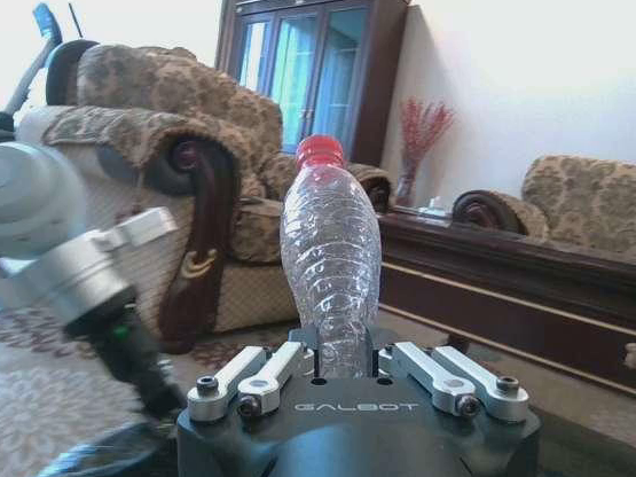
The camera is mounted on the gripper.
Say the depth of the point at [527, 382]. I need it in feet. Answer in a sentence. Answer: It's 5.2 feet away.
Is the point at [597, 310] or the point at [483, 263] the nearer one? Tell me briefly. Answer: The point at [597, 310].
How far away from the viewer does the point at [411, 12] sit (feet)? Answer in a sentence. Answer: I'd say 11.0 feet.
